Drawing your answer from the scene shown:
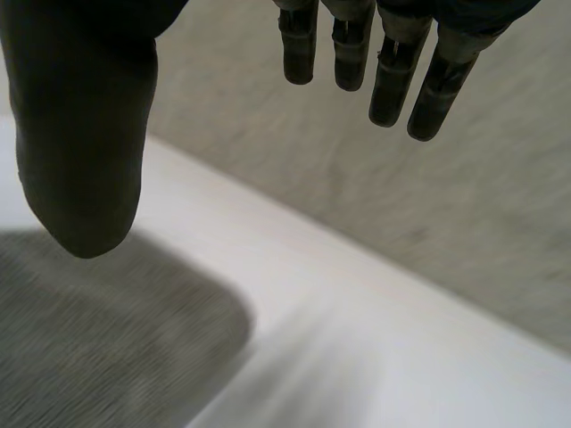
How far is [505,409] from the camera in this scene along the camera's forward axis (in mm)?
370

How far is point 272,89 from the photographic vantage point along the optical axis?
0.717 metres

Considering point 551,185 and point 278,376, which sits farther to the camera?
point 551,185

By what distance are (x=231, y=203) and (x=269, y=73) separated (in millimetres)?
284

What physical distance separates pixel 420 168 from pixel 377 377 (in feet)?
1.228

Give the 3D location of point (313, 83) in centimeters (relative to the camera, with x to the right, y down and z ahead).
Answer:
(6.0, -24.5, 67.2)

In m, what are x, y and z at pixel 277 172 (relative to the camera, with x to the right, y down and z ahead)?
(-0.009, -0.081, 0.739)

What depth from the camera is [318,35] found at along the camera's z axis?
0.653m

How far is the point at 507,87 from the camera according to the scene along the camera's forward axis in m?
0.528

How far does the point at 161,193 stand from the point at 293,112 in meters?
0.306

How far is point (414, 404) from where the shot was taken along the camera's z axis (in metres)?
0.337

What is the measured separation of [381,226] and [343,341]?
0.305 meters

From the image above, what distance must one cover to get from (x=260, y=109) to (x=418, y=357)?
545mm

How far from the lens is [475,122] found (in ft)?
1.819

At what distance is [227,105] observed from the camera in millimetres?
775

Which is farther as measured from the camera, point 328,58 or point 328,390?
point 328,58

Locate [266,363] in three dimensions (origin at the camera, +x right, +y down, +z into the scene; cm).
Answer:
(-1.5, 14.7, 33.9)

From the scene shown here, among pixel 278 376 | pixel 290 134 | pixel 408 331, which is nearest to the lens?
pixel 278 376

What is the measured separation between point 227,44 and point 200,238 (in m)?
0.479

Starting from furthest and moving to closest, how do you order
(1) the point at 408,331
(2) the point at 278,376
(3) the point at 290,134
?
(3) the point at 290,134 → (1) the point at 408,331 → (2) the point at 278,376

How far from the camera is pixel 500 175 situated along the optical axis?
1.802 ft

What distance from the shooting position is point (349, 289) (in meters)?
0.499
